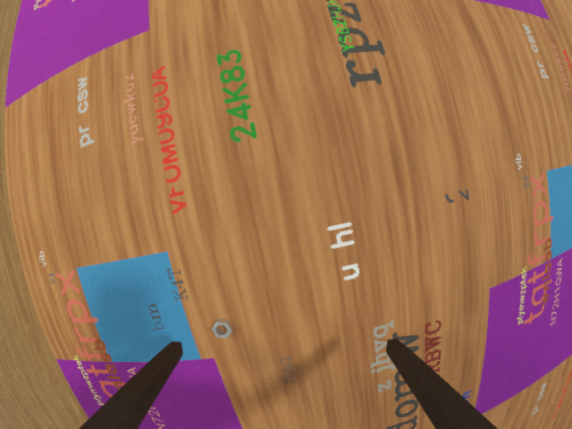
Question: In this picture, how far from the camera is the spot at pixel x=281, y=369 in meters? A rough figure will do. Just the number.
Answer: 0.15

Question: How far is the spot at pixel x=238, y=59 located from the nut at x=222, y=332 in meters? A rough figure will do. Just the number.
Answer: 0.15

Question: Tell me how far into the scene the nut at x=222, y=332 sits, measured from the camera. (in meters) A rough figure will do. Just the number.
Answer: 0.15

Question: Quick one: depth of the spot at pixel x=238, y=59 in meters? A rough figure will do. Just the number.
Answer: 0.14

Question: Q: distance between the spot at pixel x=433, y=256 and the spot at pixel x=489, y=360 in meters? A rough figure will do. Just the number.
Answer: 0.11

